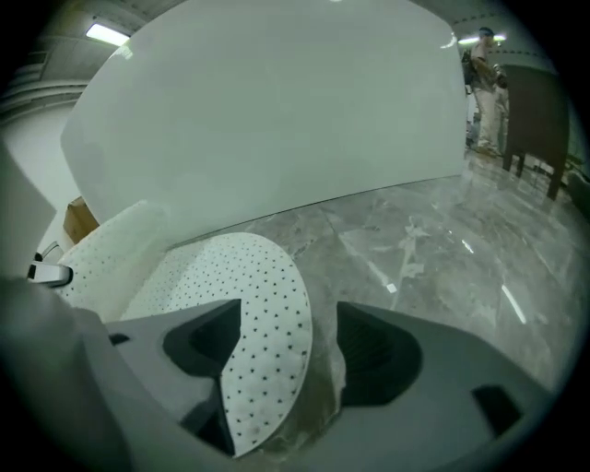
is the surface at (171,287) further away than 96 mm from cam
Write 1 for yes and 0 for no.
1
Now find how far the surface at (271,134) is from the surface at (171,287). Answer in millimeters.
331
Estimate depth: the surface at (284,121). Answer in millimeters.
206
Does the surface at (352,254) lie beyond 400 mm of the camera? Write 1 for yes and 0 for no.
0
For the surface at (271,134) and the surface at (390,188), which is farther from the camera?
surface at (390,188)
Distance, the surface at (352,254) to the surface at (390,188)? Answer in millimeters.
240
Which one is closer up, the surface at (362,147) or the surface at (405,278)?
surface at (405,278)
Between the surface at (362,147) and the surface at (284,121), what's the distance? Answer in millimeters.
167
